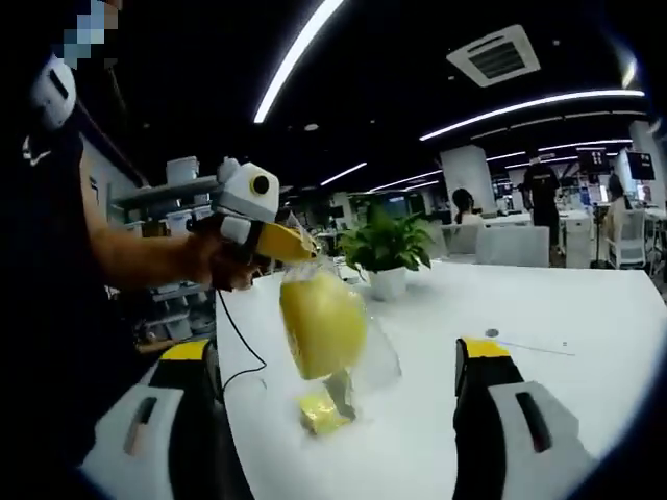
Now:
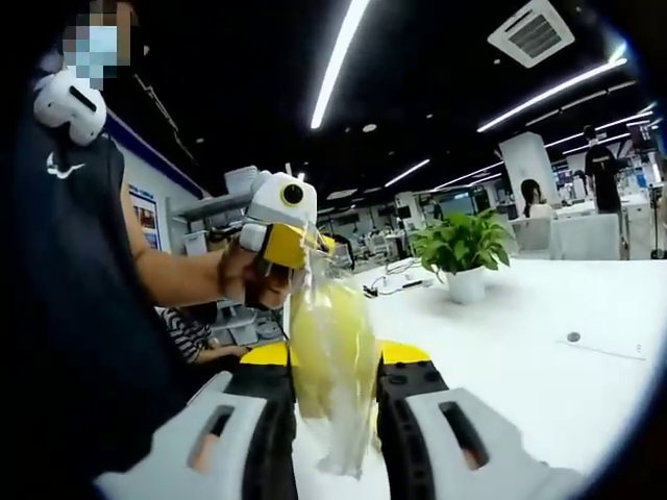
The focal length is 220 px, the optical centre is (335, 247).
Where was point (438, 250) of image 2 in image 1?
[359, 250]
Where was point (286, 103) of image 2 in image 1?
[235, 96]
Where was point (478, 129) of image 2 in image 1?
[421, 138]
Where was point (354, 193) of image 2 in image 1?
[290, 190]
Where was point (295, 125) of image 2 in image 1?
[239, 118]
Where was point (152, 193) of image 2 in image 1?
[96, 178]
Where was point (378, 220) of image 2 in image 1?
[311, 218]
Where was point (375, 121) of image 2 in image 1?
[318, 121]
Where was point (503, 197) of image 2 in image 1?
[439, 203]
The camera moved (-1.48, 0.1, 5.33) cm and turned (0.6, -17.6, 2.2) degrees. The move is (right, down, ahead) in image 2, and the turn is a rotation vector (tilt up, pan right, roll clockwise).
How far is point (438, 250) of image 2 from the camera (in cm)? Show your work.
In image 1: (359, 250)
Lens distortion: too large to triangulate
Estimated depth ≈ 67.6 cm
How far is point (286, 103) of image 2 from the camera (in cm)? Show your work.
In image 1: (235, 96)
Lens distortion: too large to triangulate
Estimated depth ≈ 236.7 cm
